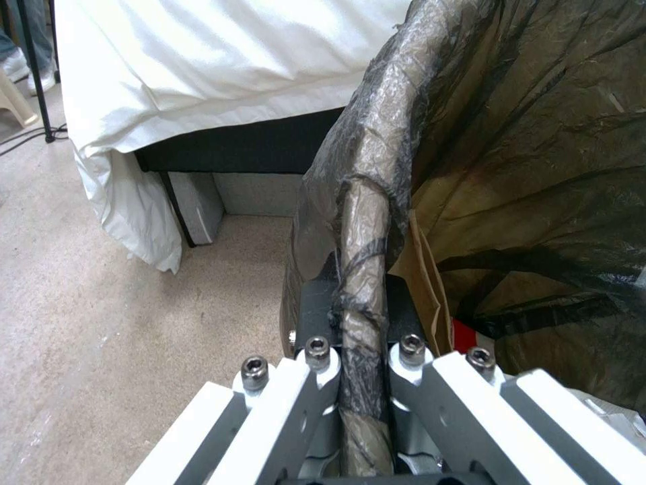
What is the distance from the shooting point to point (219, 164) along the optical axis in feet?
2.101

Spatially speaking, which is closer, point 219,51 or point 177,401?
point 219,51

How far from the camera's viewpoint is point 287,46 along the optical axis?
0.436m

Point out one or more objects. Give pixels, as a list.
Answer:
- brown paper bag (424, 283)

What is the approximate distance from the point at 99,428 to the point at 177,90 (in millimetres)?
465

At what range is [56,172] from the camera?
3.700ft

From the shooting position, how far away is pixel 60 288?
31.56 inches

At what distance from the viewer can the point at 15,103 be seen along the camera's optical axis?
1.354m

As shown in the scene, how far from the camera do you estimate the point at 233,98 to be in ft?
1.659

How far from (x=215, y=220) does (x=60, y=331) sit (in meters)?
0.379

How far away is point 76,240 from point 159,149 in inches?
18.05

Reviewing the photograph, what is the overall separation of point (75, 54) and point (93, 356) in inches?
17.25

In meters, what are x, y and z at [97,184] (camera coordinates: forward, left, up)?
(0.570, 0.389, 0.081)

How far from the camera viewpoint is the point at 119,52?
1.633 ft

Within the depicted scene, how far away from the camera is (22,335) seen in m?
0.735

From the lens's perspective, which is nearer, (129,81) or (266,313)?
(129,81)

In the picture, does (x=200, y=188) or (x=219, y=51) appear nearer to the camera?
(x=219, y=51)

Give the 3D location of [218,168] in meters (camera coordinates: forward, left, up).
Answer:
(0.648, 0.201, 0.114)
